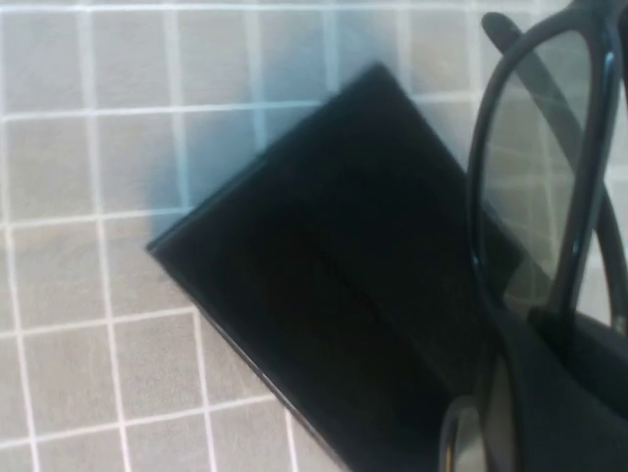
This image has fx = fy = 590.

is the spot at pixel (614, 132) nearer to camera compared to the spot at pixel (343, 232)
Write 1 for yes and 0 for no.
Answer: 0
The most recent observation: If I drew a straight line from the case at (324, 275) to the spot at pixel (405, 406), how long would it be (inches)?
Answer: About 2.9 in.
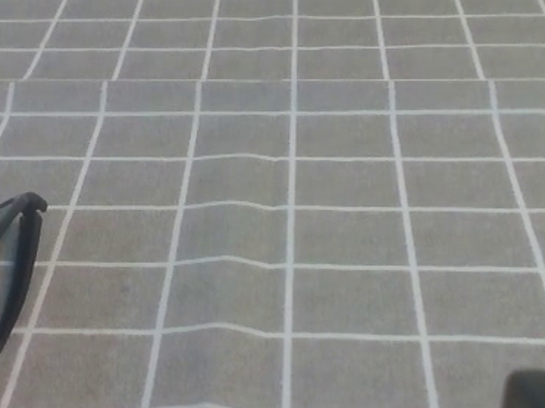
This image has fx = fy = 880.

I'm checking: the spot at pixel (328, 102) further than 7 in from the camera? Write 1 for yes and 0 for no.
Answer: 1
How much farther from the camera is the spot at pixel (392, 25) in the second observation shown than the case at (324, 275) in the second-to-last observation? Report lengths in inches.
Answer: 10.3 in.
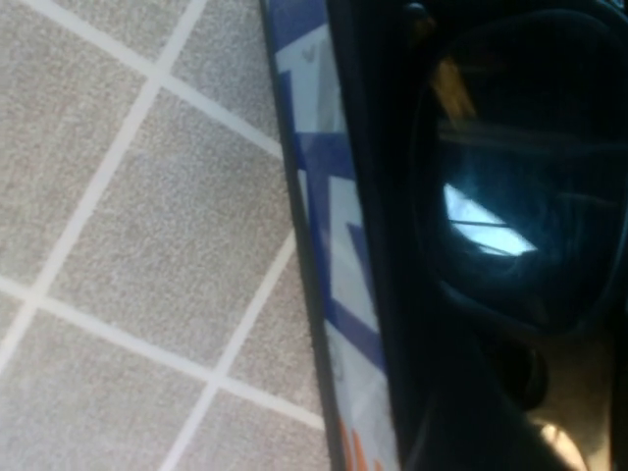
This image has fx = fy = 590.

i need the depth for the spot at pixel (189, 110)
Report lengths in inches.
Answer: About 4.4 in.
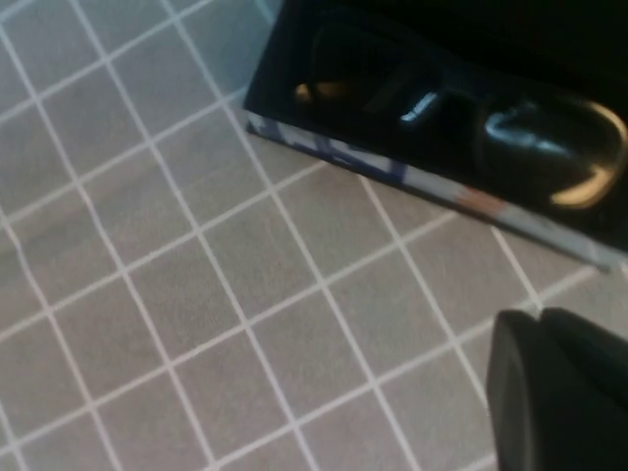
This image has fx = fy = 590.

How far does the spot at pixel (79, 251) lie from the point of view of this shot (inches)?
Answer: About 10.9 in.
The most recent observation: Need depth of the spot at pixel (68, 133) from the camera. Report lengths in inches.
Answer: About 11.1 in.
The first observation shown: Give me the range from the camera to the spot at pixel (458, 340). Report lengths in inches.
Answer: About 11.3 in.
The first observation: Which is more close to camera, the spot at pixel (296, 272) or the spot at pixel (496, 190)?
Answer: The spot at pixel (296, 272).
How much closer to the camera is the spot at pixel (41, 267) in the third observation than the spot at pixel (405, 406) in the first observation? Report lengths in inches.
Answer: 6.7 in.
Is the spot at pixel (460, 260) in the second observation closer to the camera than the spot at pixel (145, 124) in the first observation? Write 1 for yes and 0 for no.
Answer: 0
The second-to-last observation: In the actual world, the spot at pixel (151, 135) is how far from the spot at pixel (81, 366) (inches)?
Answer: About 1.9 in.
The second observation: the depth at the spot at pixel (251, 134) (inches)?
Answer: About 17.1 in.
